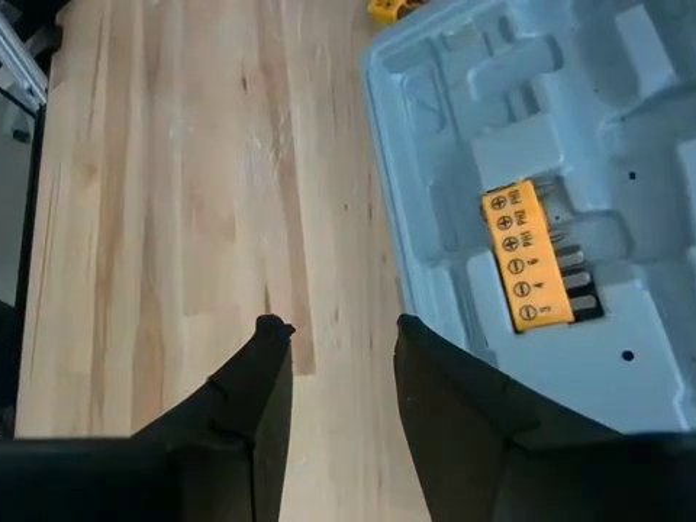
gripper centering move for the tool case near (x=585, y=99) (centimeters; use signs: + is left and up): -8.6, 5.3
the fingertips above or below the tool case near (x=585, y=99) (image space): below
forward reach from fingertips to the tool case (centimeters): 7.5
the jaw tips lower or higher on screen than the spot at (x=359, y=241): lower
